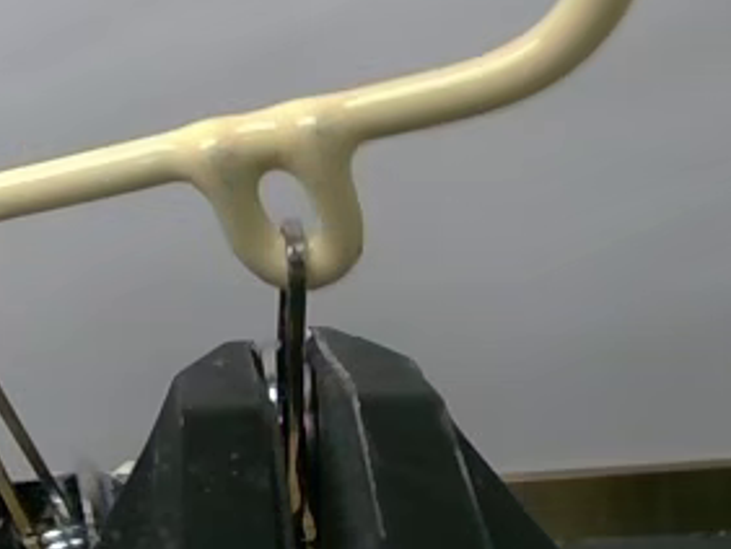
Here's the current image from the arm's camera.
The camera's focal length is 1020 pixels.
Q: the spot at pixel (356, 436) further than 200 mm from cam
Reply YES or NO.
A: NO
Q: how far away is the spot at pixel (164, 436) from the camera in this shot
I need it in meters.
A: Its depth is about 0.080 m.
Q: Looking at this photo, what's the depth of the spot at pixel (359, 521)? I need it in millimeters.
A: Somewhere near 75 mm.
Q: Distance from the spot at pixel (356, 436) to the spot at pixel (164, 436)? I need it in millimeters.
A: ~15 mm
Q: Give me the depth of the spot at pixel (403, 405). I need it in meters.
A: Its depth is about 0.083 m.
